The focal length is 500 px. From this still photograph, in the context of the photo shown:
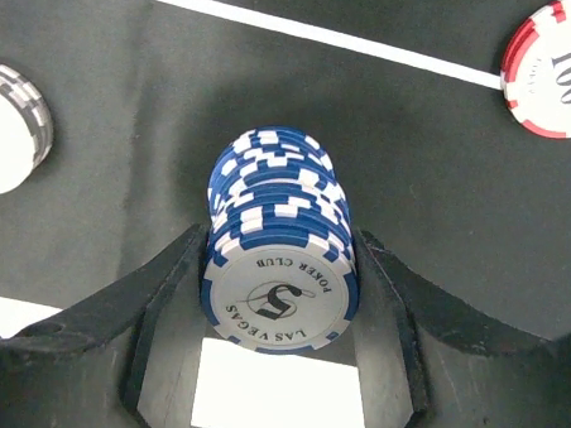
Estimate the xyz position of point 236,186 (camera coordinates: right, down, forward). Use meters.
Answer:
(-0.013, -0.008, 0.138)

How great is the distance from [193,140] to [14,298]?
105mm

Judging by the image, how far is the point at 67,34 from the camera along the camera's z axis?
5.67 inches

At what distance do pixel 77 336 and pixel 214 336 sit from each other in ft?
0.47

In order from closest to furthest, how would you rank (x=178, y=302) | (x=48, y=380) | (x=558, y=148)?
1. (x=48, y=380)
2. (x=178, y=302)
3. (x=558, y=148)

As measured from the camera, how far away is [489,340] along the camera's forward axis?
0.07m

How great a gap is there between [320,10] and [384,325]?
0.09m

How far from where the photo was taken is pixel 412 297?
0.09 m

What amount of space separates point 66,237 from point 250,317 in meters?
0.09

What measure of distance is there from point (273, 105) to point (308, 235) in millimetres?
56

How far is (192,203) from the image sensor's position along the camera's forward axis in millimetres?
175

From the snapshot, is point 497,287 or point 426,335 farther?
point 497,287

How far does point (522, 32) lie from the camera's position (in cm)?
13.8

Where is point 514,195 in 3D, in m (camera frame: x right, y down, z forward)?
(0.079, -0.007, 0.170)

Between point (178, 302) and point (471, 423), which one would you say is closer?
point (471, 423)

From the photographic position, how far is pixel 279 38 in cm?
14.3

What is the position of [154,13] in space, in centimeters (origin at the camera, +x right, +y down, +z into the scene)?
(-3.8, -5.8, 14.0)

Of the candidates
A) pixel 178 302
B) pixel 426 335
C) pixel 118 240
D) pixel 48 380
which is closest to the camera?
pixel 48 380

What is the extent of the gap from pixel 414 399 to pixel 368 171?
10.3 centimetres

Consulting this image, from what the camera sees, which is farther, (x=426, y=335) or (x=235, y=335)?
(x=235, y=335)

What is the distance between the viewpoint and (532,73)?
141mm

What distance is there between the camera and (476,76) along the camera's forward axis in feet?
0.49

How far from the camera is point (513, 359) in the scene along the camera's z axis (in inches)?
1.73
